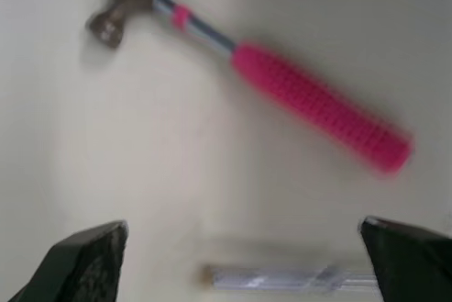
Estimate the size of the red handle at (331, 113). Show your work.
Real size ≈ 9.6 cm
Endpoints: (235, 52), (405, 160)
Apparent size = √((405 − 235)² + (160 − 52)²) = 201 px
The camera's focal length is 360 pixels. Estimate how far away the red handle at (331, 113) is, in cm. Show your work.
Depth = focal length × real size ÷ apparent size = 360 × 9.6 ÷ 201 = 17.2 cm
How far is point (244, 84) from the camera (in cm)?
18.0
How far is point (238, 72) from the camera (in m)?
0.181
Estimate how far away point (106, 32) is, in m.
0.187
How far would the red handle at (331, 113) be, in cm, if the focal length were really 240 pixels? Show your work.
Depth = focal length × real size ÷ apparent size = 240 × 9.6 ÷ 201 = 11.5 cm
